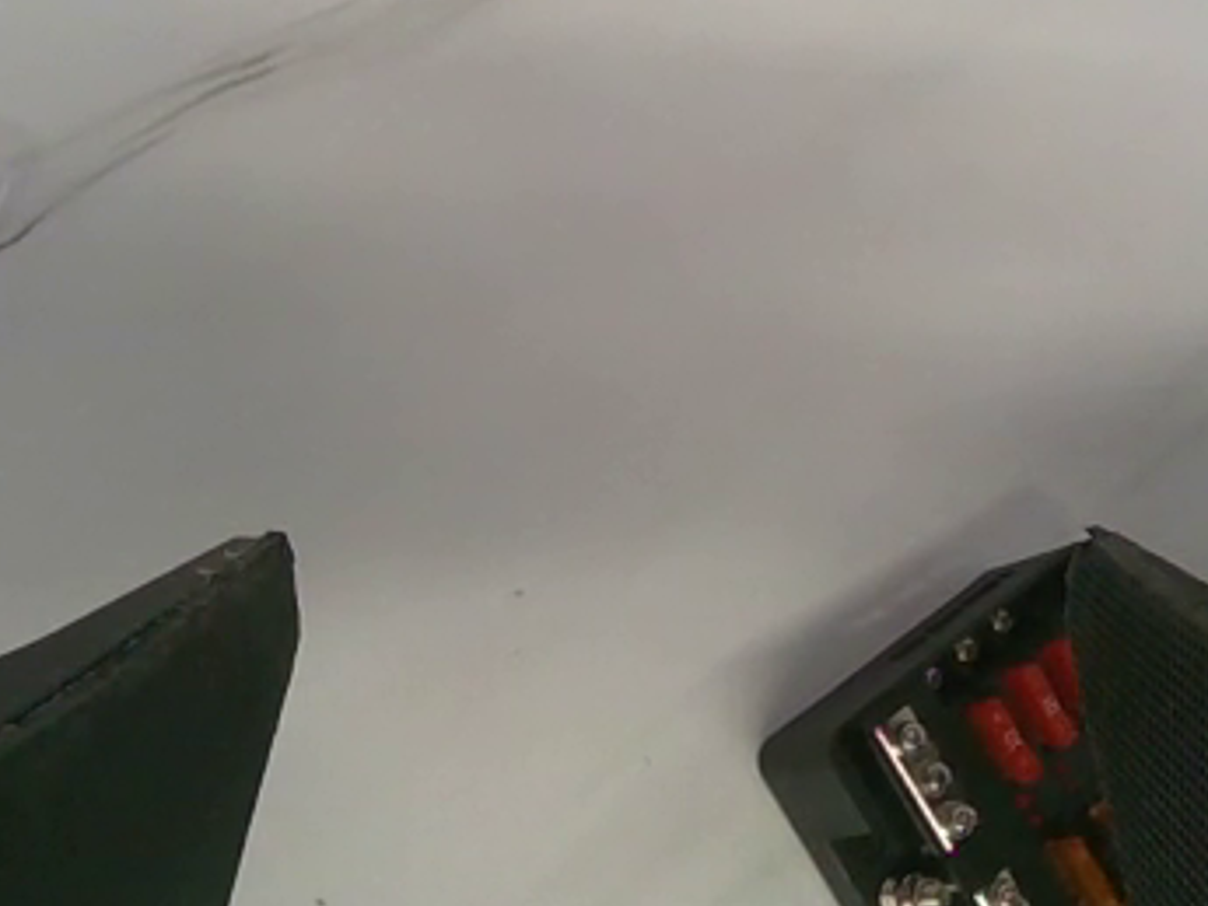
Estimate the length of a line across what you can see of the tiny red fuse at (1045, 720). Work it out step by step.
Physical size ≈ 2.0 cm
Opposite edges: (1013, 669), (1064, 749)
Size in the image = sqrt((1064 - 1013)^2 + (749 - 669)^2) = 95 px
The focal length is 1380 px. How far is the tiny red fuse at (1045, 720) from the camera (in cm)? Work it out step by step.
Depth = focal length * physical size / size in the image = 1380 * 2.0 / 95 = 29.1 cm
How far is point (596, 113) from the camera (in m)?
0.330
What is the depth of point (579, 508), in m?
0.298
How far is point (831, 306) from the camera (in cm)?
34.1
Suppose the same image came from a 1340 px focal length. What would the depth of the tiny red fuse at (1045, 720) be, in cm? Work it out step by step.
Depth = focal length * physical size / size in the image = 1340 * 2.0 / 95 = 28.2 cm
